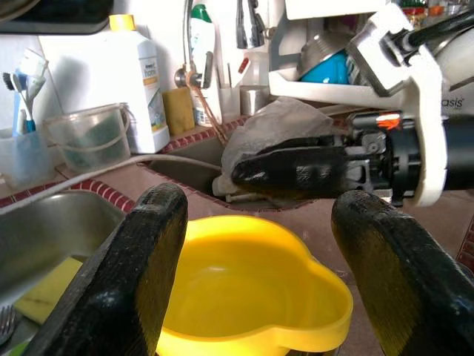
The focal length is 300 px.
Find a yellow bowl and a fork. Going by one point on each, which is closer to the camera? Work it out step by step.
Yellow bowl: at (252, 294), depth ≈ 21.0 cm
Fork: at (7, 313), depth ≈ 40.8 cm
Comparison: 21.0 < 40.8
Closer to the camera: yellow bowl
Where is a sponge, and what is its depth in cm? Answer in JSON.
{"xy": [37, 304], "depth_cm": 40.0}
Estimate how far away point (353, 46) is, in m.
0.169
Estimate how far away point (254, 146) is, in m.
0.609
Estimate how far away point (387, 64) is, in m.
0.162
